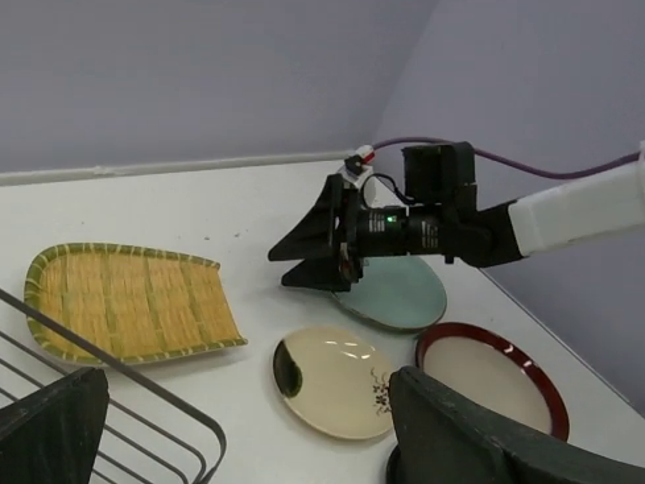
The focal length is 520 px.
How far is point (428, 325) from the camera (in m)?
0.67
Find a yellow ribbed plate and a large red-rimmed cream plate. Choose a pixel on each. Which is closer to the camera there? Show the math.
Yellow ribbed plate: pixel (151, 305), depth: about 55.3 cm
Large red-rimmed cream plate: pixel (472, 360), depth: about 65.8 cm
Comparison: 55.3 < 65.8
Closer to the camera: yellow ribbed plate
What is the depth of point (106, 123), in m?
0.69
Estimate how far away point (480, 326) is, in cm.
72.9
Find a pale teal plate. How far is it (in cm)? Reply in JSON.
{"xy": [400, 294], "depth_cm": 71.4}
